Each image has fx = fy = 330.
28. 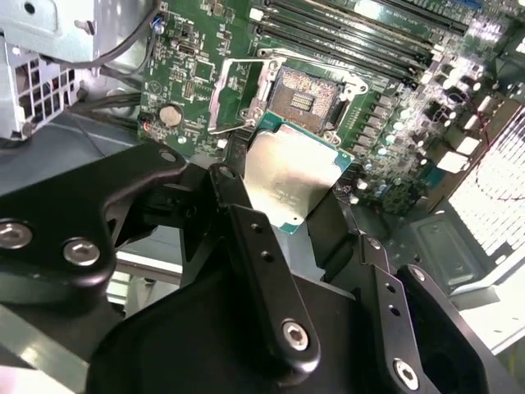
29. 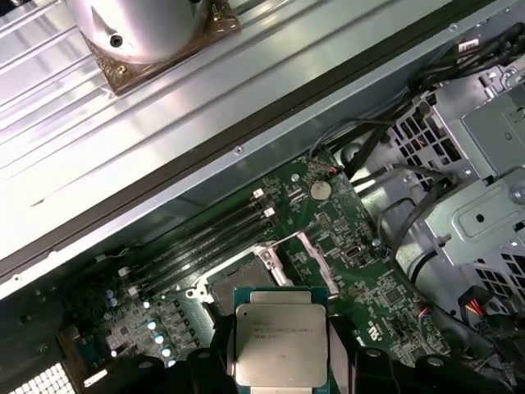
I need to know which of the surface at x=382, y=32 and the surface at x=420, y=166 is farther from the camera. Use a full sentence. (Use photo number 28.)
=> Comparing the surface at x=420, y=166 and the surface at x=382, y=32, the more distant object is the surface at x=420, y=166.
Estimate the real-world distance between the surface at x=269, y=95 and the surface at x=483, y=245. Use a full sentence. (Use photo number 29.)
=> As the crow flies, the surface at x=269, y=95 to the surface at x=483, y=245 is 247 mm.
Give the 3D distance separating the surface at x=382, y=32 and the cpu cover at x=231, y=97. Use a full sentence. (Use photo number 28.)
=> Going straight from the surface at x=382, y=32 to the cpu cover at x=231, y=97 covers 138 mm.
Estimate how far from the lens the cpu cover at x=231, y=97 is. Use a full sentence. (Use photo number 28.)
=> The cpu cover at x=231, y=97 lies at roughly 300 mm from the camera.
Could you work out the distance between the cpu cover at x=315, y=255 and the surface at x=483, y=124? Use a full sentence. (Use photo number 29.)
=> The 3D distance between the cpu cover at x=315, y=255 and the surface at x=483, y=124 comes to 175 mm.
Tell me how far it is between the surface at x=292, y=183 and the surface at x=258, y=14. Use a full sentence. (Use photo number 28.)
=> The direct distance between the surface at x=292, y=183 and the surface at x=258, y=14 works out to 162 mm.
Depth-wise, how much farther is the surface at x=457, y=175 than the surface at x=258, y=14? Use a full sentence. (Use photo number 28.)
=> The range offset of the surface at x=457, y=175 beyond the surface at x=258, y=14 is 66 mm.
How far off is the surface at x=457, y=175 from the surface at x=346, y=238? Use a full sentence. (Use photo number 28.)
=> The distance separating the surface at x=346, y=238 and the surface at x=457, y=175 is roughly 241 mm.
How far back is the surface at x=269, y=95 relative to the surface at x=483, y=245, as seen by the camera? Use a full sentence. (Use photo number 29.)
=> Seen from the camera, the surface at x=269, y=95 lies further off than the surface at x=483, y=245 by about 122 mm.
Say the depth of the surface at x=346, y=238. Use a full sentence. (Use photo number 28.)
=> The distance from the camera to the surface at x=346, y=238 is 127 mm.
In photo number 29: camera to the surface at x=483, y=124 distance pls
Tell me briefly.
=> The camera depth at the surface at x=483, y=124 is 242 mm.
